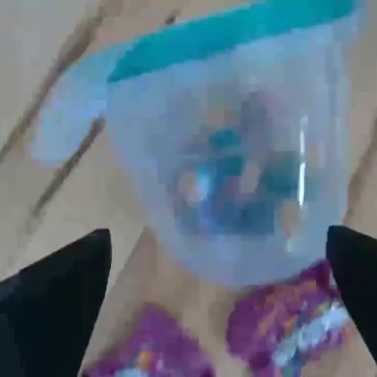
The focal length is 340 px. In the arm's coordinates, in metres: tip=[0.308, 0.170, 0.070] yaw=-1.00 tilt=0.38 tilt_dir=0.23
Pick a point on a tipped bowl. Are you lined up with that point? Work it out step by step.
Tipped bowl: at (233, 157)
Going straight down, the gripper lands at: (194, 225)
Gap right in the image ≈ 0.021 m
Gap up in the image ≈ 0.035 m
Image right, in the arm's axes = (cos(yaw), sin(yaw)) = (cos(-1.00), sin(-1.00)) = (0.540, -0.841)
Image up, in the arm's axes = (-sin(yaw), cos(yaw)) = (0.841, 0.540)
Move = gap right × image right + gap up × image up = 0.021 × (0.540, -0.841) + 0.035 × (0.841, 0.540) = (0.041, 0.001) m
New position = tip + move = (0.308, 0.170) + (0.041, 0.001) = (0.349, 0.171) m
Distance to move = √(0.041² + 0.001²) = 0.041 m
Lined up (within 0.02 m)? 0.041 ≥ 0.02, so no
